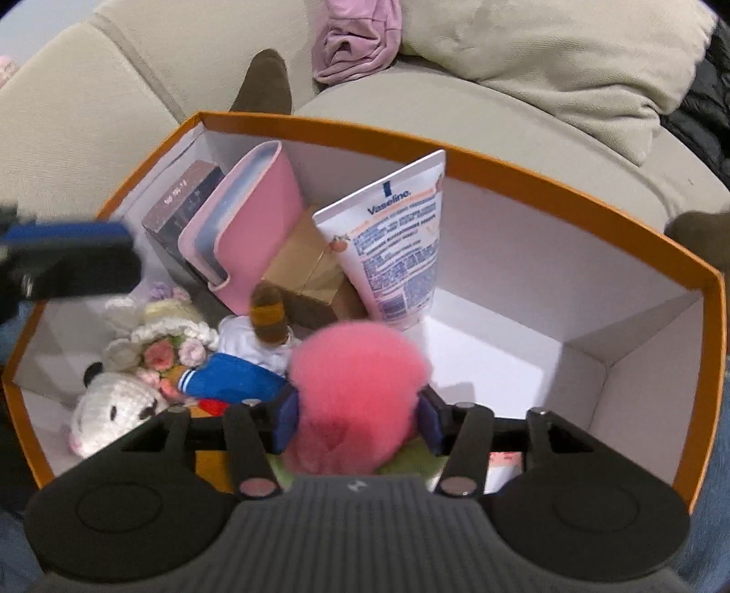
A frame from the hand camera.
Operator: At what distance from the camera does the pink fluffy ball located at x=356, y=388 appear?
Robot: 107 mm
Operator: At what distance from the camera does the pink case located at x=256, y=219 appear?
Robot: 162 mm
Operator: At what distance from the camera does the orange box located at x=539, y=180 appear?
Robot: 109 mm
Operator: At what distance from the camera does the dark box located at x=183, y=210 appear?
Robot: 181 mm
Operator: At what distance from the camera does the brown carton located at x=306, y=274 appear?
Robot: 173 mm
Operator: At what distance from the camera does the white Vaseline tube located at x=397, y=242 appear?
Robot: 150 mm
